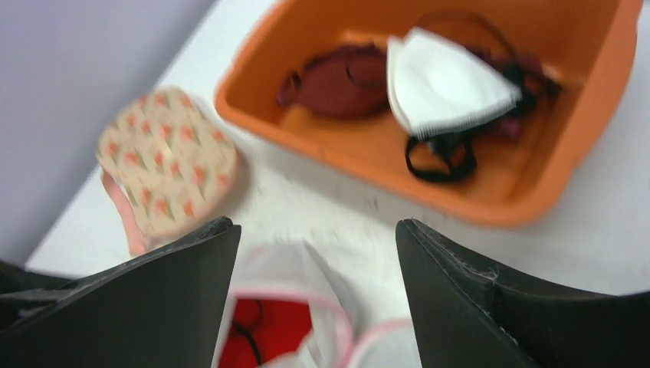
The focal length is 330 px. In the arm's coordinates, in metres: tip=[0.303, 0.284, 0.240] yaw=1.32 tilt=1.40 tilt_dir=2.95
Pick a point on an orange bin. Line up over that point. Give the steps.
Orange bin: pixel (579, 34)
Going straight down, the gripper lands at: (395, 305)
Error right in the image: about 0.224 m
Error up in the image: about 0.239 m
Image right, in the arm's axes = (cos(yaw), sin(yaw)) = (cos(1.32), sin(1.32)) = (0.248, 0.969)
Image up, in the arm's axes = (-sin(yaw), cos(yaw)) = (-0.969, 0.248)
Move = error right * image right + error up * image up = 0.224 * (0.248, 0.969) + 0.239 * (-0.969, 0.248) = (-0.176, 0.276) m
Target = tip + move = (0.303, 0.284) + (-0.176, 0.276) = (0.127, 0.560) m
Distance to move = sqrt((-0.176)^2 + 0.276^2) = 0.327 m
Already lined up (within 0.02 m)? 0.327 >= 0.02, so no
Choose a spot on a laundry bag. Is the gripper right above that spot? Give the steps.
Laundry bag: pixel (287, 327)
Going straight down, the gripper lands at: (395, 305)
Error right in the image: about -0.099 m
Error up in the image: about -0.021 m
Image right, in the arm's axes = (cos(yaw), sin(yaw)) = (cos(1.32), sin(1.32)) = (0.248, 0.969)
Image up, in the arm's axes = (-sin(yaw), cos(yaw)) = (-0.969, 0.248)
Move = error right * image right + error up * image up = -0.099 * (0.248, 0.969) + (-0.021) * (-0.969, 0.248) = (-0.004, -0.101) m
Target = tip + move = (0.303, 0.284) + (-0.004, -0.101) = (0.299, 0.183) m
Distance to move = sqrt((-0.004)^2 + (-0.101)^2) = 0.101 m
Lined up (within 0.02 m)? 0.101 >= 0.02, so no
